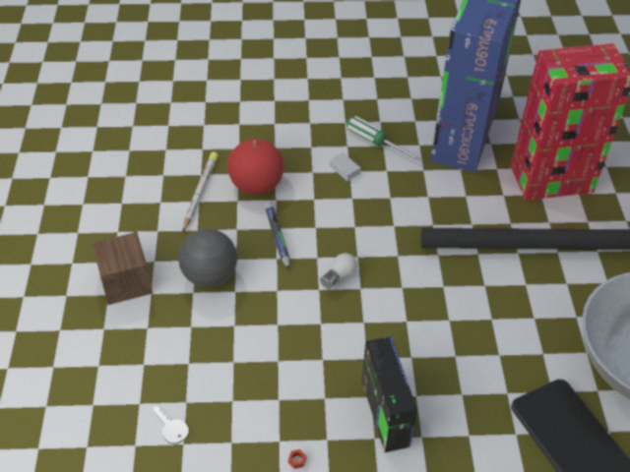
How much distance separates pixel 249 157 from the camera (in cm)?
107.7

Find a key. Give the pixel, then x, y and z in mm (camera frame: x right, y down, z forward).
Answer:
[172, 429], at (-143, 195, 899)

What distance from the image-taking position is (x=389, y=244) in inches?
42.14

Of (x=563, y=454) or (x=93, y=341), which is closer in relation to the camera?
(x=563, y=454)

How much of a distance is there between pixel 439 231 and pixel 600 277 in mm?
194

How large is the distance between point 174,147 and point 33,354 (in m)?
0.348

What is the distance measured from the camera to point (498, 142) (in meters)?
1.192

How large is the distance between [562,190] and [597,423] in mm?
327

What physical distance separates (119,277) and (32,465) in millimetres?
216

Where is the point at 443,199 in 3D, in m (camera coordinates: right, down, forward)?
(0.161, -0.046, 1.121)

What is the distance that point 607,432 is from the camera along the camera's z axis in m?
0.899

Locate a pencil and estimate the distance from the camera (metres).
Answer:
[200, 190], 1.114 metres

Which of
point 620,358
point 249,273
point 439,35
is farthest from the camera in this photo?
point 439,35

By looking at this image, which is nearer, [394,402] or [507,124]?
[394,402]

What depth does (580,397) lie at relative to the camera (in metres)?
0.925

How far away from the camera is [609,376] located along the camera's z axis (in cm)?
88.2

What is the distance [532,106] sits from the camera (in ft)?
3.482

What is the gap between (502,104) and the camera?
1.243 metres

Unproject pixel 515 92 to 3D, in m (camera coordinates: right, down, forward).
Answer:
(0.283, -0.202, 1.261)
